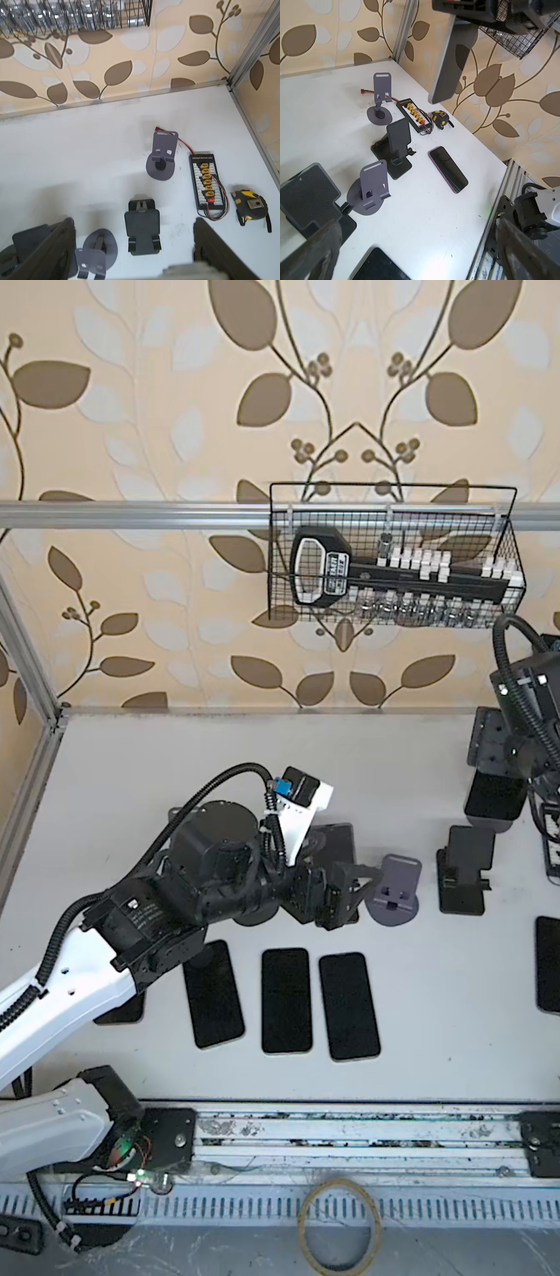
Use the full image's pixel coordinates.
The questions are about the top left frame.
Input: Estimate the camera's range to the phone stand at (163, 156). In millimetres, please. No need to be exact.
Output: 414
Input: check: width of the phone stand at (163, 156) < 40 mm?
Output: No.
